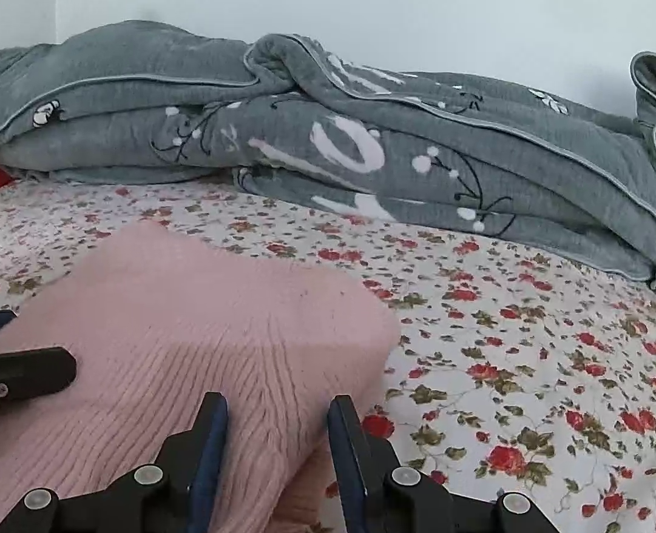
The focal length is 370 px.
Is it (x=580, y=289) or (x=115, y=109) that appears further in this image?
(x=115, y=109)

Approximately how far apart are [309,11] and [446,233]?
1.968ft

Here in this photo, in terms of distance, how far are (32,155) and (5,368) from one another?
670 millimetres

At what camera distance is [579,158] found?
370mm

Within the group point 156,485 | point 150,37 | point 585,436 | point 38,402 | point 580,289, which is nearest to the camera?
point 156,485

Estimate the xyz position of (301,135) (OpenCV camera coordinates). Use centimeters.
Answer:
(-2.9, -16.3, 44.5)

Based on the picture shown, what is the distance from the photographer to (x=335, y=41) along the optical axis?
70.0 cm

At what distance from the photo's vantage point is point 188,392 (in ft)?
0.410

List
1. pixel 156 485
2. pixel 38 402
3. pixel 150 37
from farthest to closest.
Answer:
pixel 150 37, pixel 38 402, pixel 156 485

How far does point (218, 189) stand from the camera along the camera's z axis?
530 mm

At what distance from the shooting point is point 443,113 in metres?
0.434

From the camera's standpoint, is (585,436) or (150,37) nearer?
(585,436)

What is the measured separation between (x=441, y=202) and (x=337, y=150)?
14.1cm

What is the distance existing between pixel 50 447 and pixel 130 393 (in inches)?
1.54

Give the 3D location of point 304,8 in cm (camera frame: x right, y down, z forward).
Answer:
(-3.0, -57.1, 68.0)

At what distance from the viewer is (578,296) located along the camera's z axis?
0.329m

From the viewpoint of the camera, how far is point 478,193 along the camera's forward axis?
0.426 m

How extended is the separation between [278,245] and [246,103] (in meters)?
0.234

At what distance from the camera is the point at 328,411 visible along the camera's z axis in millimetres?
125

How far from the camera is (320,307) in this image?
0.181 m

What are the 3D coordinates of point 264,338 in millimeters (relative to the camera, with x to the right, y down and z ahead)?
(-27, 30, 156)

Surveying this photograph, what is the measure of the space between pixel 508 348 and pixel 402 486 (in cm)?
20.7

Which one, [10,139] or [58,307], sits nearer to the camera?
[58,307]
